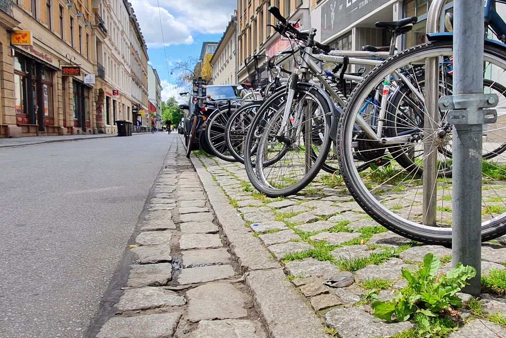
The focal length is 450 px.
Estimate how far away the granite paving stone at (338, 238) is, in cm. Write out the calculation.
Edges: (310, 236), (357, 237)
Actual size: about 27.0 cm
Size in pixels = sqrt((357 - 310)^2 + (237 - 236)^2) = 47 px
Distance = focal length * actual size / size in pixels = 450 * 27.0 / 47 = 258.5 cm
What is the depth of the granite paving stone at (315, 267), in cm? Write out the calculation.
Edges: (285, 269), (338, 268)
Actual size: about 24.4 cm
Size in pixels = sqrt((338 - 285)^2 + (269 - 268)^2) = 53 px
Distance = focal length * actual size / size in pixels = 450 * 24.4 / 53 = 207.2 cm
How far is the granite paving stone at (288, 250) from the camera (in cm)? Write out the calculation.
Edges: (271, 252), (312, 245)
Actual size: about 22.0 cm
Size in pixels = sqrt((312 - 271)^2 + (252 - 245)^2) = 42 px
Distance = focal length * actual size / size in pixels = 450 * 22.0 / 42 = 235.7 cm
